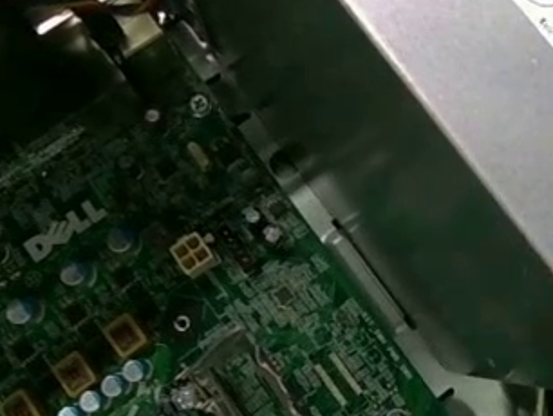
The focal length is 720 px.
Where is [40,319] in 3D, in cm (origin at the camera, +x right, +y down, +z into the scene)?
(-7.1, 3.4, 23.0)

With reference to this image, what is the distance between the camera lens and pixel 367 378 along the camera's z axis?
8.67 inches

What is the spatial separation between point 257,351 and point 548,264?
0.487ft

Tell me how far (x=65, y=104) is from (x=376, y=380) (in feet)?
0.412

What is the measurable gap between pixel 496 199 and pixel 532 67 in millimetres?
18

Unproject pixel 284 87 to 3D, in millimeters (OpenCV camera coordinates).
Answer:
(2, -29, 172)

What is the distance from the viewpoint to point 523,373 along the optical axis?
0.135 metres

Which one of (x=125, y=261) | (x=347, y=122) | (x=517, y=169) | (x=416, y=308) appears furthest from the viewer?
(x=125, y=261)

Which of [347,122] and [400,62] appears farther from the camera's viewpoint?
[347,122]

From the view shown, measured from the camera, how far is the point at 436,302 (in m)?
0.176

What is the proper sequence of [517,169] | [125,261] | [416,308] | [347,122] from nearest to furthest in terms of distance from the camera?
1. [517,169]
2. [347,122]
3. [416,308]
4. [125,261]

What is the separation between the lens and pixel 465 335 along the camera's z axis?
165 mm

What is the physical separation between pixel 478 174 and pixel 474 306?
0.184 feet

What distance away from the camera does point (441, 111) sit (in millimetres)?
90

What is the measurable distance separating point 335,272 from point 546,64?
144mm

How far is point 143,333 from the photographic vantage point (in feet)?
0.723

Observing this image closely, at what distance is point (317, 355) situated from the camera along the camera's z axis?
0.223 meters

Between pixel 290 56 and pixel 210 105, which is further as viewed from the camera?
pixel 210 105

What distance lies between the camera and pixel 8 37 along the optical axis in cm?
16.4

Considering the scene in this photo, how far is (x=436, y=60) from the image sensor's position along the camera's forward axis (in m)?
0.091

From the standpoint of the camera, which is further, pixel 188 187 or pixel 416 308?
pixel 188 187

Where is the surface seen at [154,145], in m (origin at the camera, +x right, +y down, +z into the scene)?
(-0.039, -0.021, 0.240)

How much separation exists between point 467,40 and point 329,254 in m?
0.143
